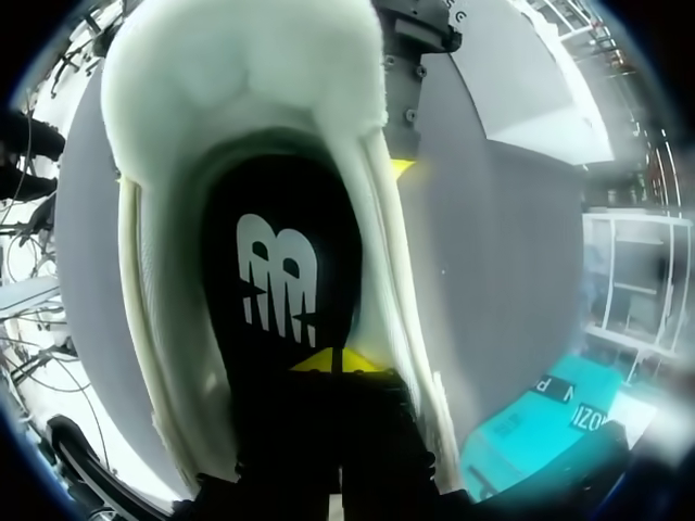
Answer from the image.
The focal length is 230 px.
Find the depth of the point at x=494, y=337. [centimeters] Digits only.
17.3
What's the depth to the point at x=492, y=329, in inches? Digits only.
6.7
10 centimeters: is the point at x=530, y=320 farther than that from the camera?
Yep
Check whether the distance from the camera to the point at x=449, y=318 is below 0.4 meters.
Yep
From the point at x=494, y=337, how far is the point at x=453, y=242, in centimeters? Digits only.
10.9
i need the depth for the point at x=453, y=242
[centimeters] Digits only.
15.0
